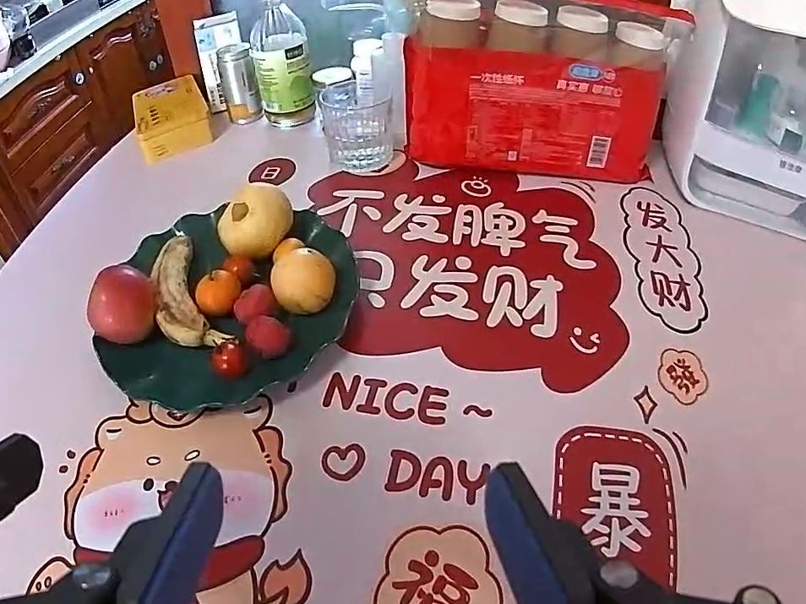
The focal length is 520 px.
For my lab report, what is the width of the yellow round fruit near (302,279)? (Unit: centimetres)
5.3
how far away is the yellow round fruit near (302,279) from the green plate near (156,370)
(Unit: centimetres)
14.2
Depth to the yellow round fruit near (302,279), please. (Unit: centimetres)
40.8
